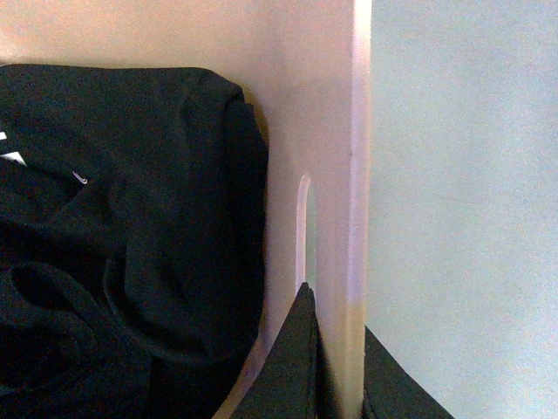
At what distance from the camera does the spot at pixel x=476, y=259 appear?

Close to 12.7 inches.

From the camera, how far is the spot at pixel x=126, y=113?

The depth is 7.5 inches.

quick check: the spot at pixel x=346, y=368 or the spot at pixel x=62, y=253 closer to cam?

The spot at pixel x=346, y=368 is nearer the lens.

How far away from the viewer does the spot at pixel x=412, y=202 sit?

About 12.6 inches.

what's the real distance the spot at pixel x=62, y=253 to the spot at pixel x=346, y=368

Roughly 8.2 inches.

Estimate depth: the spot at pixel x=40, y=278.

The camera is 8.1 inches from the spot at pixel x=40, y=278.

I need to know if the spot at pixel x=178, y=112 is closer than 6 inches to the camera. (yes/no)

No

